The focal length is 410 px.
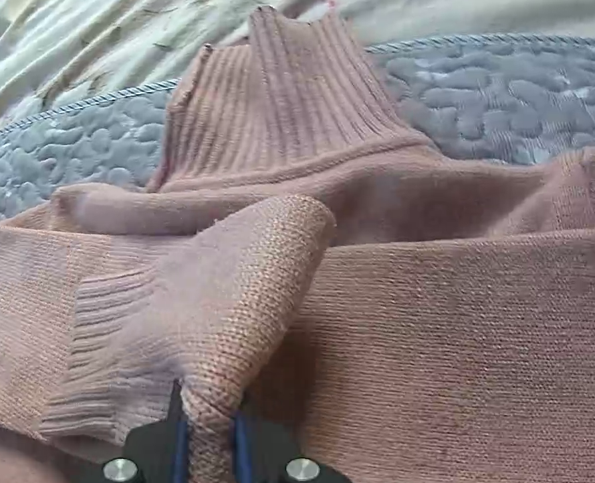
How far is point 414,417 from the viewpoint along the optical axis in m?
0.157

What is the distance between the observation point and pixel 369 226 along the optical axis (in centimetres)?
20.0

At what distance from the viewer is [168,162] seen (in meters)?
0.244

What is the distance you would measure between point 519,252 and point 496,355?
0.044 m

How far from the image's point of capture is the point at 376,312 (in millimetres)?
182

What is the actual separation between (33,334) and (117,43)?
0.287 metres

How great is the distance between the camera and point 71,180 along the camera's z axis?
289mm

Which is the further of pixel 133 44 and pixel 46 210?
pixel 133 44

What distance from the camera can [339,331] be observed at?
0.183 m

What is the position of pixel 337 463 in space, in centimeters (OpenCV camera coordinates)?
(2.1, 9.3, 15.6)

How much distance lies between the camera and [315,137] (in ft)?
0.736

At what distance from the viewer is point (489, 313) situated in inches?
6.35

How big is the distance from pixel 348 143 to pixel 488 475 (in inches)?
6.68

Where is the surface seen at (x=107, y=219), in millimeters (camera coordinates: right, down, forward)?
(-118, -16, 238)

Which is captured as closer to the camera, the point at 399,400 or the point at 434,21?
the point at 399,400

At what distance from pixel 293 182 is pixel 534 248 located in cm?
12.2

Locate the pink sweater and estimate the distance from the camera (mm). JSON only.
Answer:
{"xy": [443, 337], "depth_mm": 168}

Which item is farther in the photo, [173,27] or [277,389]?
[173,27]
